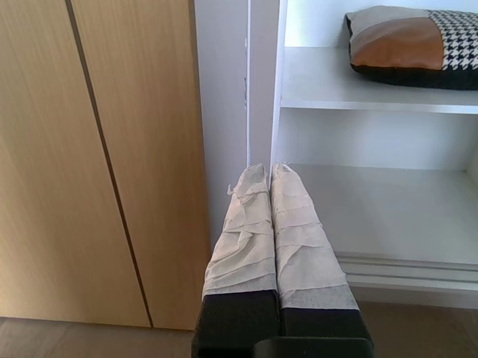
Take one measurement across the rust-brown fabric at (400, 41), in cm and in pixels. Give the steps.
Real span: about 20.4 cm
Edge pixels: (353, 39), (443, 44)
Span in pixels = sqrt((443 - 353)^2 + (44 - 39)^2) = 90 px
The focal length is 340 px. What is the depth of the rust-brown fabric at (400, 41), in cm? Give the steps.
Distance from the camera = focal length * real span / span in pixels = 340 * 20.4 / 90 = 77.1 cm
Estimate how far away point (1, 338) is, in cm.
93.4
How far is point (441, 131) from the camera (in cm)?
124.4
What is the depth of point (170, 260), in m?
0.74
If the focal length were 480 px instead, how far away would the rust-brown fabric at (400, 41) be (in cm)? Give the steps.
Distance from the camera = focal length * real span / span in pixels = 480 * 20.4 / 90 = 108.8 cm
